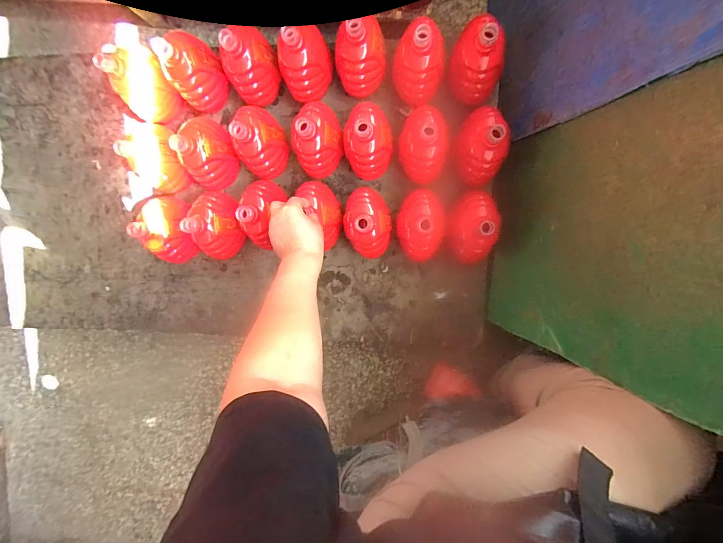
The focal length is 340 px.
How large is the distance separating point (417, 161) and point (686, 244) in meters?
0.391

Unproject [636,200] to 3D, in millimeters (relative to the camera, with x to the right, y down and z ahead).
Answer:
(317, -81, 391)

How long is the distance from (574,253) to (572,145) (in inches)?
6.09

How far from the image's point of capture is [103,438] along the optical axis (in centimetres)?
102.7

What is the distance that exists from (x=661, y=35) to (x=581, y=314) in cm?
33.3

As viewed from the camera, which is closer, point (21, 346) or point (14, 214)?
point (14, 214)

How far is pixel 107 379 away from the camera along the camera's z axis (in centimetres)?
102.4

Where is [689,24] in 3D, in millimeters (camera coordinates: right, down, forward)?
(316, -238, 327)

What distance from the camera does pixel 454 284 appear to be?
0.736m

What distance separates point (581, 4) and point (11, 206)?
1.211 m

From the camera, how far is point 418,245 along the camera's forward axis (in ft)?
2.048

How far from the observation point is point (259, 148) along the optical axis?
0.625 metres

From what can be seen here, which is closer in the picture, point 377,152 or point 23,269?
point 377,152

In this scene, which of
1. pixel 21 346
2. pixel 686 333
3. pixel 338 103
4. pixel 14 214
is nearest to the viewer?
pixel 686 333

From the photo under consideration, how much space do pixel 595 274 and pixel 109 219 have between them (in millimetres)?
987

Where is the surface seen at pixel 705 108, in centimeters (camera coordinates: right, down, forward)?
(32.4, -15.3, 32.0)

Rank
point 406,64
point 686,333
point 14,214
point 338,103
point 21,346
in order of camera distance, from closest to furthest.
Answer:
point 686,333
point 406,64
point 338,103
point 14,214
point 21,346

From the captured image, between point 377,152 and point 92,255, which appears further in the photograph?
point 92,255

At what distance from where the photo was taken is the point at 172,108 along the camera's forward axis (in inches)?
27.70

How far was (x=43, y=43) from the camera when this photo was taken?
0.826 m

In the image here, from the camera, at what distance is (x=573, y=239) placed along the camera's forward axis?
19.59 inches

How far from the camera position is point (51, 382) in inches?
40.44

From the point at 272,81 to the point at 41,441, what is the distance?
1.290 meters
